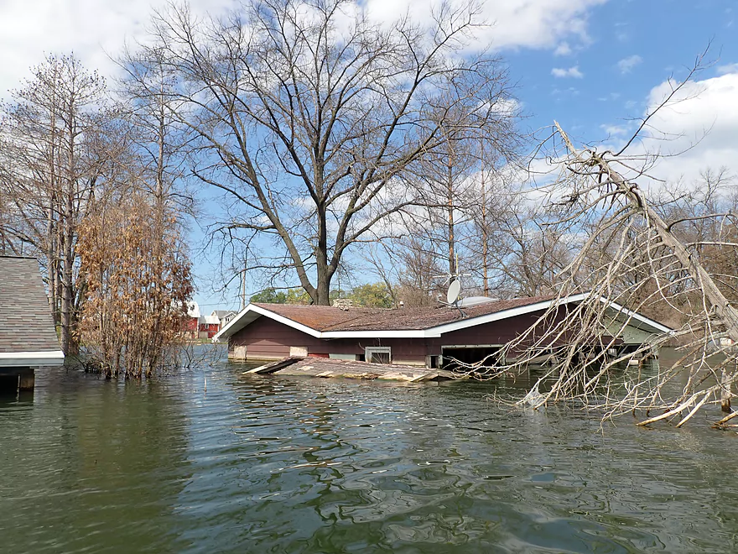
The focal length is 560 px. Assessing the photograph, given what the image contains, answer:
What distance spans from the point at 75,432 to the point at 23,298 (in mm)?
5919

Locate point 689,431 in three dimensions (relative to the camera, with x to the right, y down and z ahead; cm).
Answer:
(430, 206, 744)

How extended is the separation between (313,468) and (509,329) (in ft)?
37.7

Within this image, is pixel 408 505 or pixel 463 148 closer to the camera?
pixel 408 505

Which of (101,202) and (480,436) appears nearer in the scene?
(480,436)

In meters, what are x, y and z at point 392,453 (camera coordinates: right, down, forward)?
(0.26, 2.02, 6.34)

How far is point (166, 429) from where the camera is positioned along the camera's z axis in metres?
7.94

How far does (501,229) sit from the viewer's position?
73.9 feet

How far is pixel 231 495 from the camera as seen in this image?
15.9 ft

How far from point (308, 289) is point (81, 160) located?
10.9m

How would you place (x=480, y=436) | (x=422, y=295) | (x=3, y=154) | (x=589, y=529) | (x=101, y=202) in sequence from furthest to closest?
(x=422, y=295)
(x=3, y=154)
(x=101, y=202)
(x=480, y=436)
(x=589, y=529)

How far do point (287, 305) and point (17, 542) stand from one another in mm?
18594

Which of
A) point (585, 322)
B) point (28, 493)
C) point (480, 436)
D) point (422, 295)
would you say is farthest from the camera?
point (422, 295)

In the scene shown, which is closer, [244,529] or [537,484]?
[244,529]

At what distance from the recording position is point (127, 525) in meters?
4.14

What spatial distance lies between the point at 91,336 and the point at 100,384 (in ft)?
4.61

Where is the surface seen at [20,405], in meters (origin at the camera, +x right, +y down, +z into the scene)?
(-6.31, 2.33, 10.05)

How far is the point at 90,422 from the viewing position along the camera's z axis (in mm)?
8492

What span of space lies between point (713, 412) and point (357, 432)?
5.84m

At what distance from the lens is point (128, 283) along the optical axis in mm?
14352

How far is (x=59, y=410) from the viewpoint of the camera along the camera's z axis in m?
9.70

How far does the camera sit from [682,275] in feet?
21.3

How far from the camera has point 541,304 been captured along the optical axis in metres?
15.2
